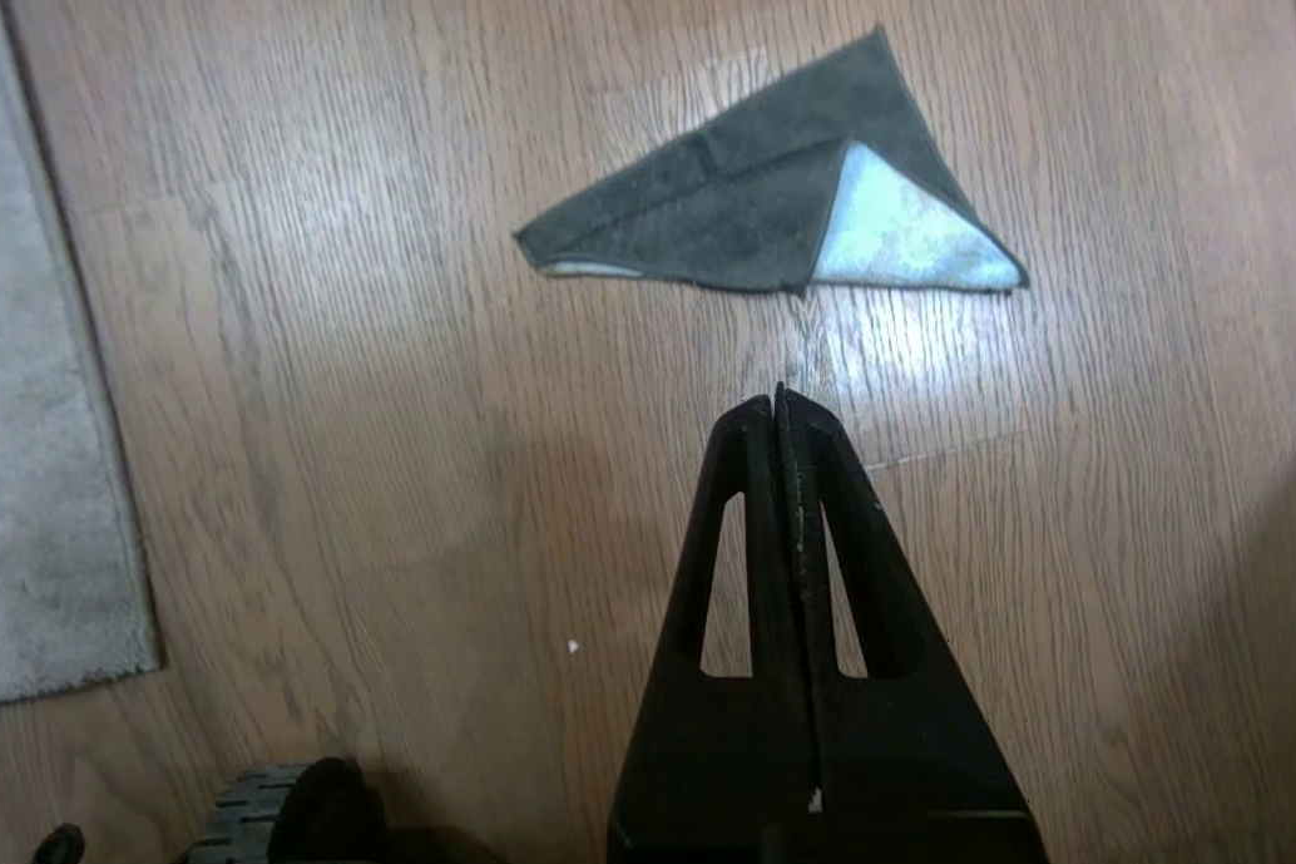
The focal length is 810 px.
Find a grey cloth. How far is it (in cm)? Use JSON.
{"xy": [710, 217], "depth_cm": 55.4}
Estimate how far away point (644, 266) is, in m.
0.56
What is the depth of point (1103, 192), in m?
0.56
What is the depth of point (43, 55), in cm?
57.8
